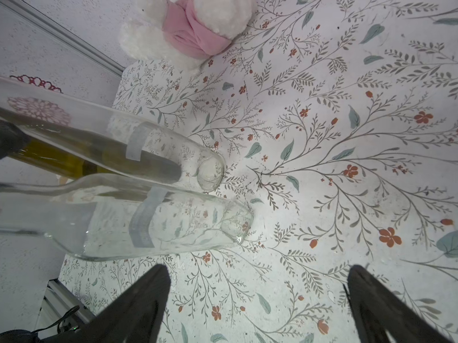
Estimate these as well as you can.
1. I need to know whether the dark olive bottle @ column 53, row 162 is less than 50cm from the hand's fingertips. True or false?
true
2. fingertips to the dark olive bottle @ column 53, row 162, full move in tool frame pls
left by 28.3cm, down by 2.4cm, forward by 17.5cm
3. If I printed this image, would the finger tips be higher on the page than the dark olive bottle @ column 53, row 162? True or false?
false
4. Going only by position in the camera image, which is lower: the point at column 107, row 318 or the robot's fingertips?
the point at column 107, row 318
